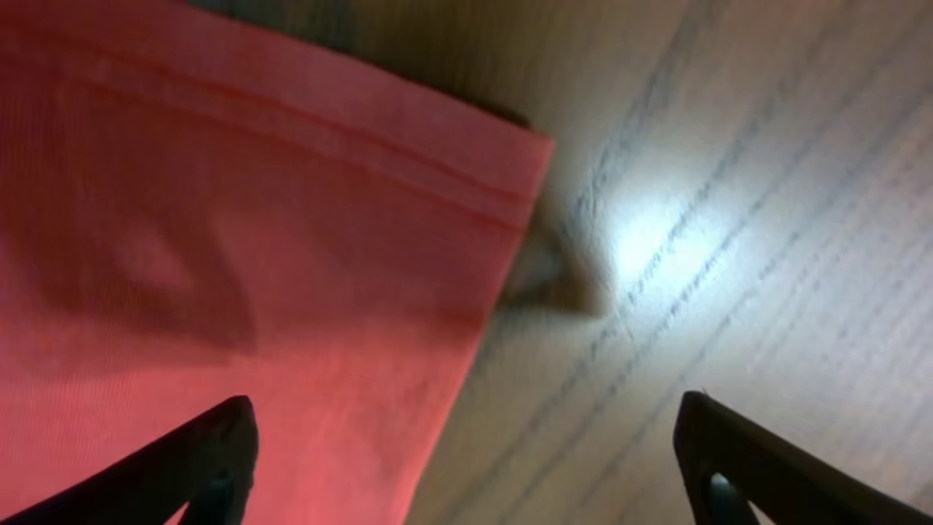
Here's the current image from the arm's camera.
1. Relative to the claw's center line in the wrist camera, how far up or down is the red cloth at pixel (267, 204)?
Offset is 41 mm up.
2. By how much, and which way, is the red cloth off to the side of the gripper?
About 40 mm to the left, I think.
3. how far do I still have to push forward to be even with the red cloth
About 22 mm.
